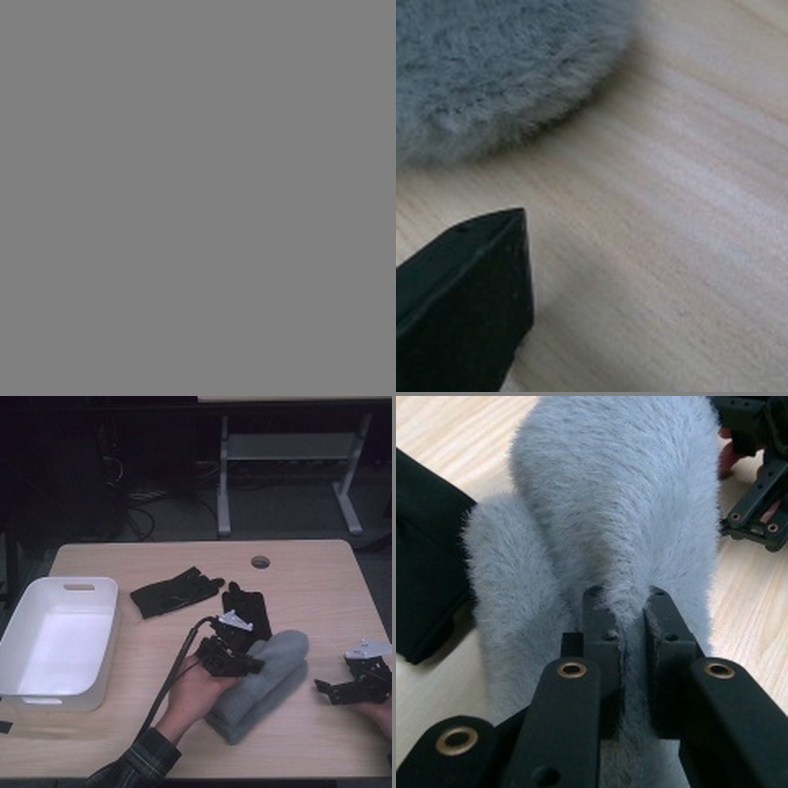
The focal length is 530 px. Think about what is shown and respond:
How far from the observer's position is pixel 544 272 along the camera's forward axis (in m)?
0.112

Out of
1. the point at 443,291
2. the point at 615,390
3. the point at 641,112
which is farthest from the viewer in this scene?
the point at 641,112

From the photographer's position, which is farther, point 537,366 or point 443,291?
point 537,366

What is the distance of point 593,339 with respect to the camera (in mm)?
103

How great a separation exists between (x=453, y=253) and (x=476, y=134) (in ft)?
0.186

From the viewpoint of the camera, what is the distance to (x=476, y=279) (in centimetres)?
7.1

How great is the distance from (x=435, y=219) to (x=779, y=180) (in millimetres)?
74

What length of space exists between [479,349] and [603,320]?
0.037 metres

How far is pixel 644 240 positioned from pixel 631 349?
0.022 metres

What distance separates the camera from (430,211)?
0.403 feet

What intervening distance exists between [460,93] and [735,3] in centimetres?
7.2

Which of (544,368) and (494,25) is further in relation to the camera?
(494,25)

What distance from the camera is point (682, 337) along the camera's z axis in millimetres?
99

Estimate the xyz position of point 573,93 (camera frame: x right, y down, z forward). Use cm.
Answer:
(-0.4, -2.3, 12.4)

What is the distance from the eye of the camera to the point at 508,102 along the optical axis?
0.122 meters

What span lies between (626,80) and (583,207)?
0.034 meters

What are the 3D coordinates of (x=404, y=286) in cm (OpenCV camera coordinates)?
(-2.0, 1.0, 6.4)

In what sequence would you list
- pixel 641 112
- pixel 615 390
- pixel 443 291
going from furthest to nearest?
pixel 641 112
pixel 615 390
pixel 443 291

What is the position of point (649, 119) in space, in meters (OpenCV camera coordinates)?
(0.013, -0.018, 0.123)

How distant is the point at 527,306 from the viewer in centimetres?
9.8

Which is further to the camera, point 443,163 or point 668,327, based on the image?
point 443,163

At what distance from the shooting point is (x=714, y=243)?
106 mm

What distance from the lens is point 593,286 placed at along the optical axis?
108 millimetres
